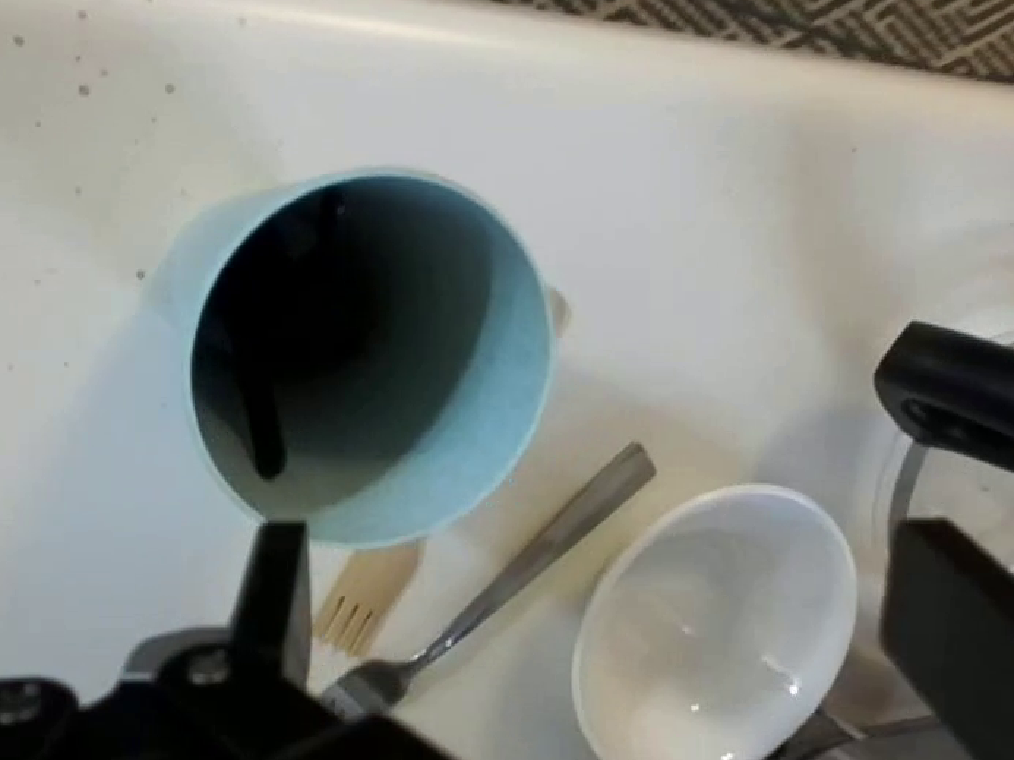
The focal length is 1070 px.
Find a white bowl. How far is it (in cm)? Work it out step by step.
Location: (719, 637)
Edge pixels: (595, 755), (831, 519)
Apparent size = √((831 − 595)² + (755 − 519)²) = 334 px
True size ≈ 13.6 cm
Depth = focal length × true size ÷ apparent size = 1070 × 13.6 ÷ 334 = 43.6 cm
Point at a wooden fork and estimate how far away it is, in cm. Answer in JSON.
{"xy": [367, 598], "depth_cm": 39.7}
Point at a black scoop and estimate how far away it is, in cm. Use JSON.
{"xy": [264, 428], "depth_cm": 31.9}
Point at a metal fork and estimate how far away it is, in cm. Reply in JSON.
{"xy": [537, 545], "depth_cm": 41.8}
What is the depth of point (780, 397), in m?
0.44
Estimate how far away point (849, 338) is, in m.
0.45
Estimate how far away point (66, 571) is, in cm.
35.8
